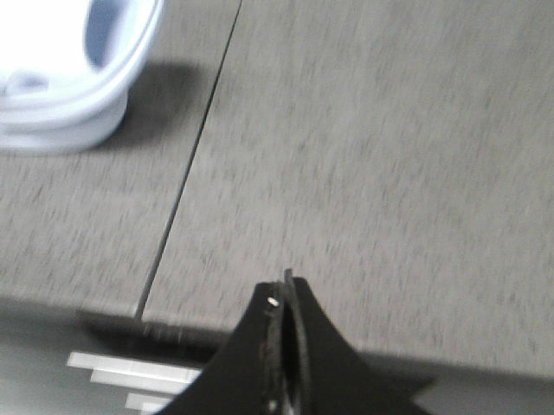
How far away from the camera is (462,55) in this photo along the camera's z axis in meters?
0.408

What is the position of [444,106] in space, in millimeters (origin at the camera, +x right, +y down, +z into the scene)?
(147, -78, 369)

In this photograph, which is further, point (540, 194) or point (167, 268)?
point (540, 194)

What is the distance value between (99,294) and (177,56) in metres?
0.235

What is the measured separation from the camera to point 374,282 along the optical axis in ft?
0.911

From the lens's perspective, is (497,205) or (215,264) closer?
(215,264)

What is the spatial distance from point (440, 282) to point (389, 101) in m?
0.168

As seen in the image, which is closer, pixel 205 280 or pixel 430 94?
pixel 205 280

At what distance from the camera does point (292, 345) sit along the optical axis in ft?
0.298

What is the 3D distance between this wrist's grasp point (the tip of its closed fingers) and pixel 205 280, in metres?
0.169

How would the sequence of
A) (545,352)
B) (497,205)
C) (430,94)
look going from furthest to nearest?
(430,94) > (497,205) > (545,352)

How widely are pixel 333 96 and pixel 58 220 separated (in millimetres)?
241

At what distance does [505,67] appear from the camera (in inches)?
15.66

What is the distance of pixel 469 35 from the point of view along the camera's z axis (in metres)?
0.425

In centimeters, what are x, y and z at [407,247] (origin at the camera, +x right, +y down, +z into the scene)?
(9.1, 3.4, 29.2)

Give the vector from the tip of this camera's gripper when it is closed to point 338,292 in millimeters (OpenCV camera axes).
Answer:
(38, 29, 157)

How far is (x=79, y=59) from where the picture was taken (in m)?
0.279

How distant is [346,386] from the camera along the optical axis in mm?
67

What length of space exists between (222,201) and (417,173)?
0.151m

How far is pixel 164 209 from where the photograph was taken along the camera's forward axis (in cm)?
30.8

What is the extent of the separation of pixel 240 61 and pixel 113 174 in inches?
6.30

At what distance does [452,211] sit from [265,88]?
0.187 metres

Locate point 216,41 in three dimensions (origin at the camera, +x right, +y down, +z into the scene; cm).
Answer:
(-5.6, -15.1, 41.6)

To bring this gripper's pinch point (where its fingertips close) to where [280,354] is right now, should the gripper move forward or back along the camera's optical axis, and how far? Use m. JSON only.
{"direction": "back", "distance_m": 0.024}

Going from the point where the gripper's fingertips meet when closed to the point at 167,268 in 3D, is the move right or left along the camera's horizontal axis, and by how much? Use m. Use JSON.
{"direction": "left", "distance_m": 0.074}

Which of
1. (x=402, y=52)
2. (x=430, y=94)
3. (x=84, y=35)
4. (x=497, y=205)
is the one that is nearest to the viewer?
(x=84, y=35)

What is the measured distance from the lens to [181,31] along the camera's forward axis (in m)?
0.424
